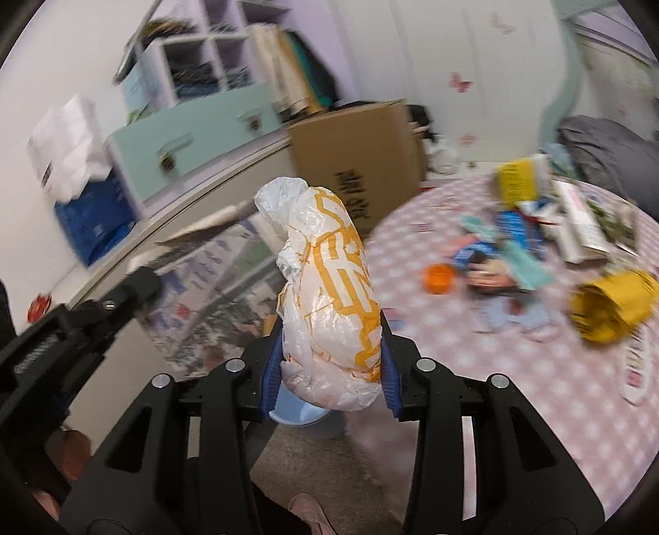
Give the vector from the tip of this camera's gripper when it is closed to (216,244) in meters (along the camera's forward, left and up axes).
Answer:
(0.029, 0.078, 0.043)

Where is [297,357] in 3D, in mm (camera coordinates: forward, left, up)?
(96, 13, -42)

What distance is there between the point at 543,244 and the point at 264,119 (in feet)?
3.514

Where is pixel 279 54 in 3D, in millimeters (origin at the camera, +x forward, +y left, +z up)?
(882, 240, 916)

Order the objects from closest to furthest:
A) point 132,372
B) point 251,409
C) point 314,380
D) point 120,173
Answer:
point 251,409, point 314,380, point 132,372, point 120,173

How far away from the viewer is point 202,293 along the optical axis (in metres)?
0.141

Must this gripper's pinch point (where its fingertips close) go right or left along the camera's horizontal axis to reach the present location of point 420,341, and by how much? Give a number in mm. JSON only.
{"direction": "right", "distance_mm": 70}

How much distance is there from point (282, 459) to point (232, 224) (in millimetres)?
885

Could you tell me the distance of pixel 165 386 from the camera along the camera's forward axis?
61 millimetres

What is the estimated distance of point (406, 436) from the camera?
0.126 meters

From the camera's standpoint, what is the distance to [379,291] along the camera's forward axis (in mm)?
245

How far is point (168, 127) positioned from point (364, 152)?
26.87 inches

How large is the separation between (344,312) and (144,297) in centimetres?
11.1

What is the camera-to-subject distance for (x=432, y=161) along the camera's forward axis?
4.004ft

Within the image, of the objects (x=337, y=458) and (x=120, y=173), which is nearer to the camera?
(x=120, y=173)

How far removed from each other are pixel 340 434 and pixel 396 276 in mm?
731

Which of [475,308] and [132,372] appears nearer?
[475,308]

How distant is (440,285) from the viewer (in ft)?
0.714

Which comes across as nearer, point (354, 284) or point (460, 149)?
point (354, 284)

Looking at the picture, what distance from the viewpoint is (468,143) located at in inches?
49.46

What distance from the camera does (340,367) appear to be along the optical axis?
0.095 metres

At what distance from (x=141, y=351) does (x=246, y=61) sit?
121.8 centimetres

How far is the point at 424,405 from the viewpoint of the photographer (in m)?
0.062

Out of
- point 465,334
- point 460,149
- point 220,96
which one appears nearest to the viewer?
point 465,334

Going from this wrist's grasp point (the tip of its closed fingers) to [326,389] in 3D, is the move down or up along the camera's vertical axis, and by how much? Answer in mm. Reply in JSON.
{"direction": "down", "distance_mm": 19}

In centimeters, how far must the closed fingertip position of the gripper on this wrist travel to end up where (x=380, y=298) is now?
11.7

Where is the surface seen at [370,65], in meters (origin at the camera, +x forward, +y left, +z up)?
(1.181, -0.233, 1.109)
